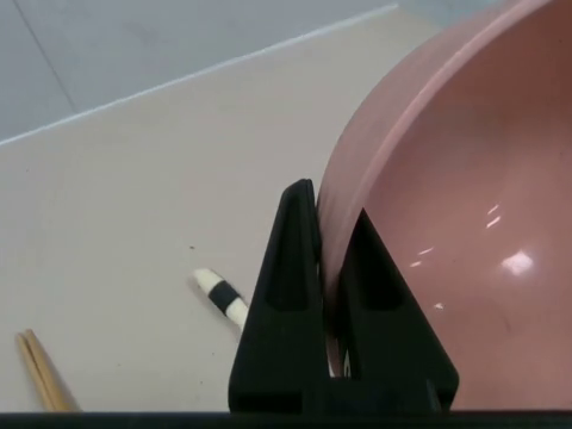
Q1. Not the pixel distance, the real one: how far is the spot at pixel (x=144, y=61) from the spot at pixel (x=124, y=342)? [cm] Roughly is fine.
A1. 42 cm

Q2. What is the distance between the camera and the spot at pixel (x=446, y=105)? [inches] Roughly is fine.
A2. 5 in

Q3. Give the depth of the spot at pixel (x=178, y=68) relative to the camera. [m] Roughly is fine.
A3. 0.62 m

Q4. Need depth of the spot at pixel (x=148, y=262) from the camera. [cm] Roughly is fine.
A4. 43 cm

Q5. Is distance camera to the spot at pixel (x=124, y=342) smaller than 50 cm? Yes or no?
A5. yes

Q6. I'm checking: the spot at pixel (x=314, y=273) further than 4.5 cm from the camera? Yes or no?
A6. yes

